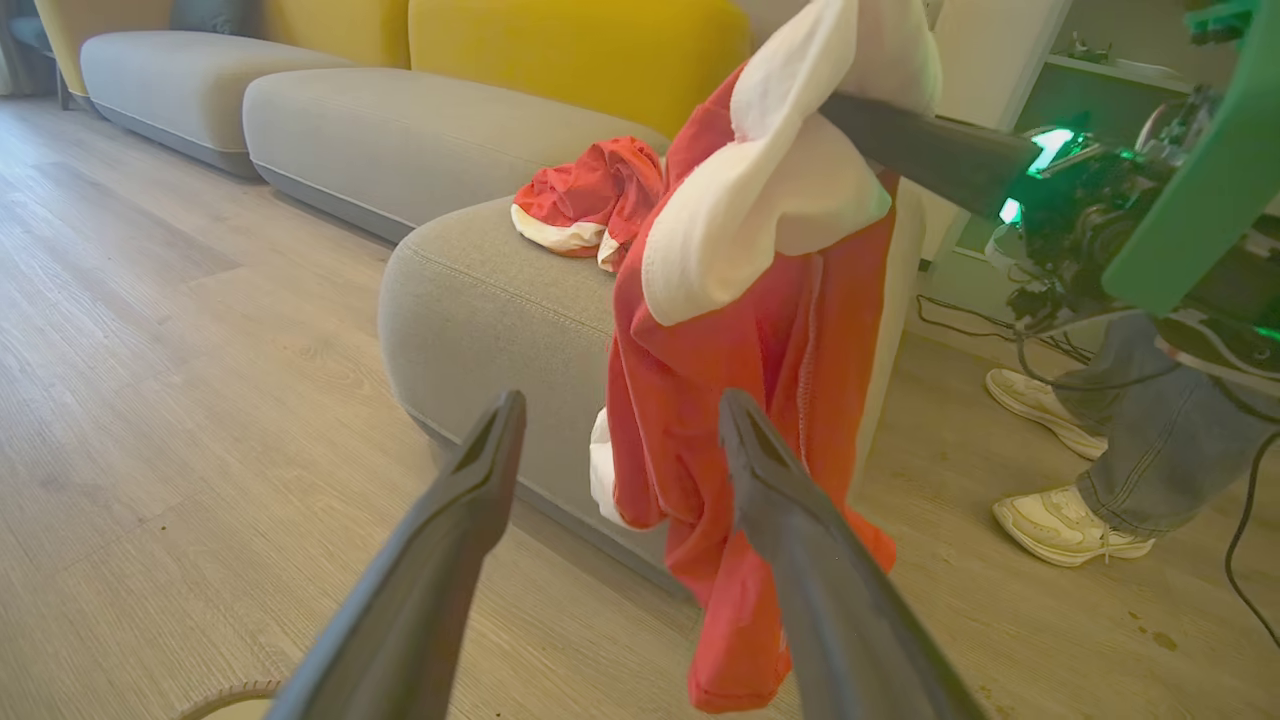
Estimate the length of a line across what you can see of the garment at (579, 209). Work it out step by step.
Physical size ≈ 13.8 cm
Endpoints: (555, 251), (623, 137)
Size in pixels = sqrt((623 - 555)^2 + (251 - 137)^2) = 133 px
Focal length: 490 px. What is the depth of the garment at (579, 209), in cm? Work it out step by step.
Depth = focal length * physical size / size in pixels = 490 * 13.8 / 133 = 50.8 cm
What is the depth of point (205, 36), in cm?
173.7
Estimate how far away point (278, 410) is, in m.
0.777
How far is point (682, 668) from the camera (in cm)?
53.9
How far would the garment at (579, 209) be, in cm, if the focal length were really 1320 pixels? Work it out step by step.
Depth = focal length * physical size / size in pixels = 1320 * 13.8 / 133 = 137.0 cm
